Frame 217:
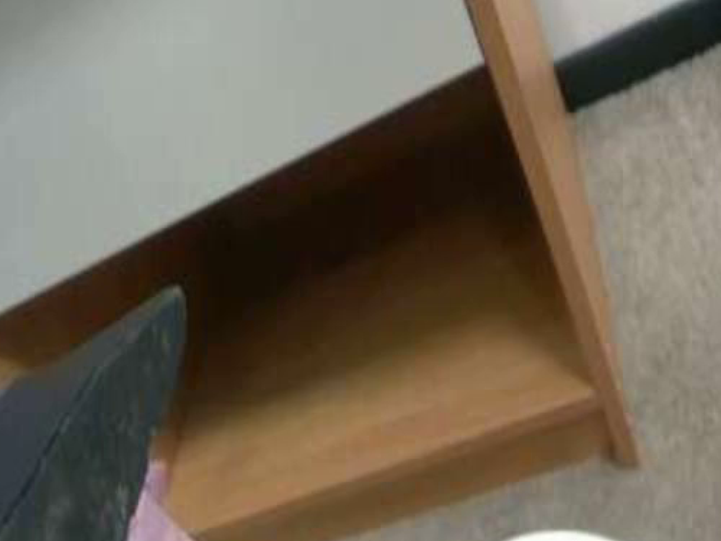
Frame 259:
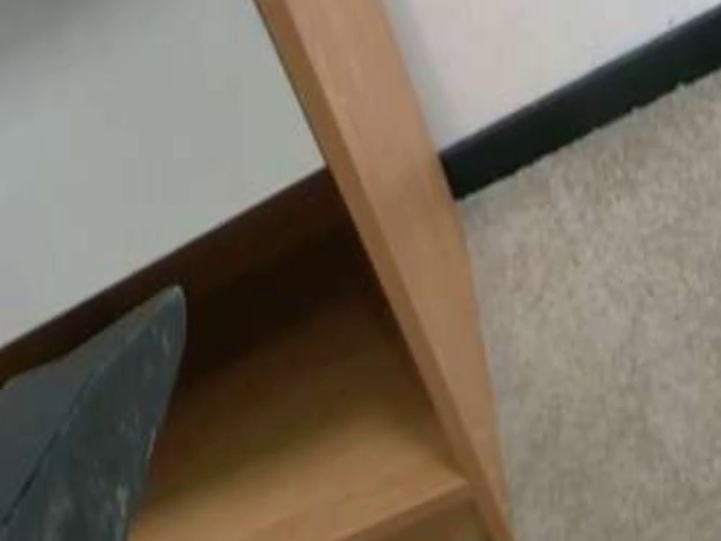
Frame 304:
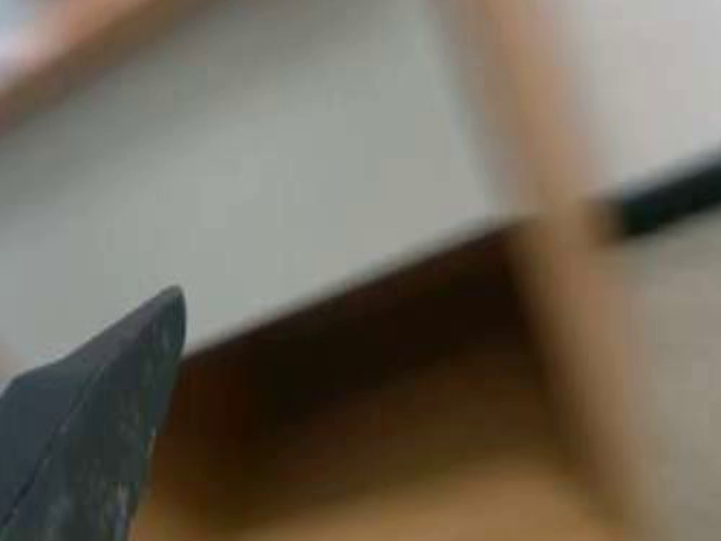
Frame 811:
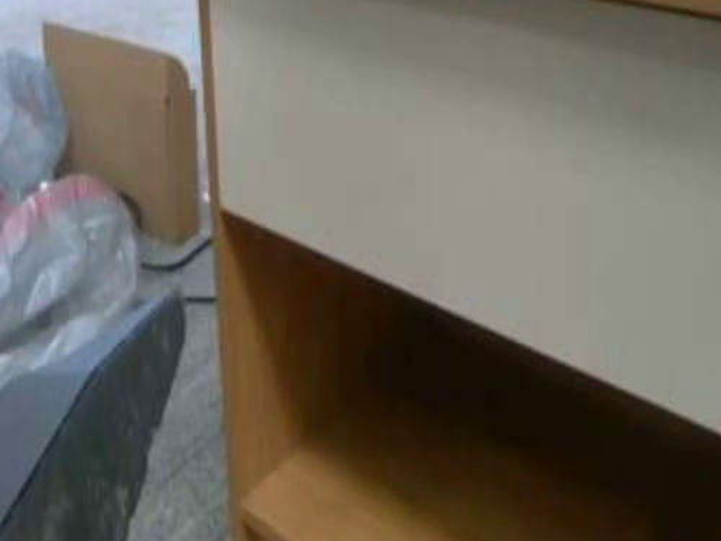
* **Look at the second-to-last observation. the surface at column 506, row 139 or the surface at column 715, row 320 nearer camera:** The surface at column 506, row 139.
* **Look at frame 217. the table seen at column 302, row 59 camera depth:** 15.1 inches.
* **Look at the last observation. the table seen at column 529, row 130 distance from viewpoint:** 14.5 inches.
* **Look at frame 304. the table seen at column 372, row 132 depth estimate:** 15.7 inches.
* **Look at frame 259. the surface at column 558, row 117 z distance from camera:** 31.0 inches.
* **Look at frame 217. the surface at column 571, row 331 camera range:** 20.8 inches.
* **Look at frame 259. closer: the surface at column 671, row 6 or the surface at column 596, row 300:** The surface at column 596, row 300.
